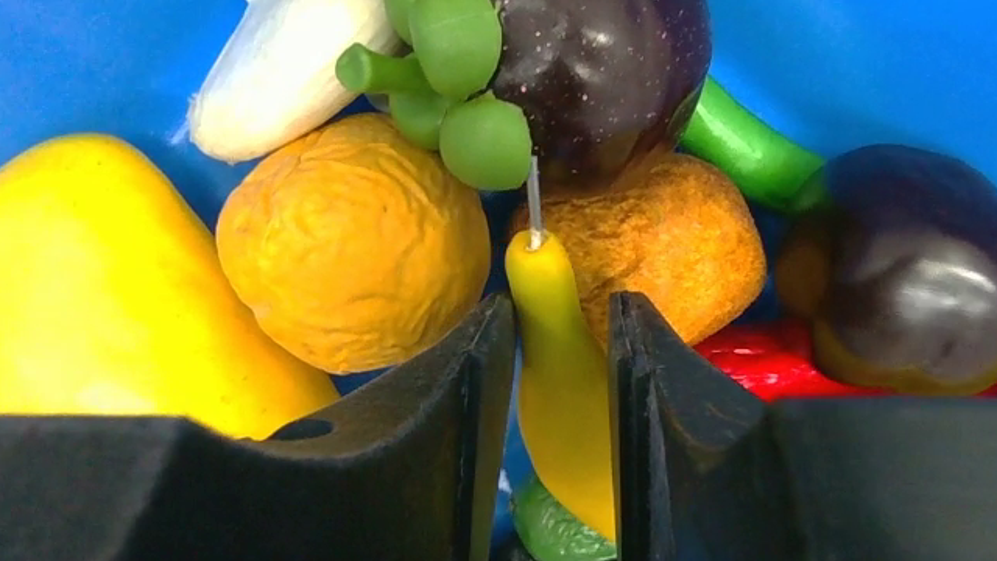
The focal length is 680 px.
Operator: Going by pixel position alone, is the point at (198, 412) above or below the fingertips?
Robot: Below.
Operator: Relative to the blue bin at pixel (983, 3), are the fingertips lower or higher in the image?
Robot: Lower.
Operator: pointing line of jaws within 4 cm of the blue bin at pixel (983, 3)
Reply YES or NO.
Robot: NO.
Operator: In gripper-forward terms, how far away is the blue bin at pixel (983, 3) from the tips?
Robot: About 2.8 cm.
